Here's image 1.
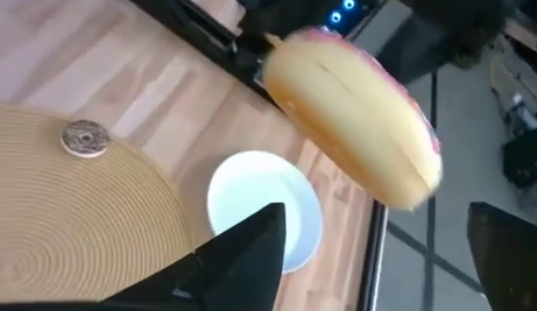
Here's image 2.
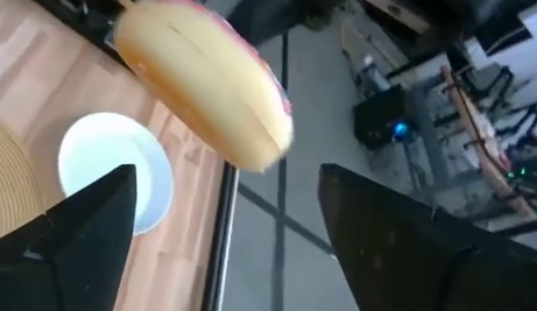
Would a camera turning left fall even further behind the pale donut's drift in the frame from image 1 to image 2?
no

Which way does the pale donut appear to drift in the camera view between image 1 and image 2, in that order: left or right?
left

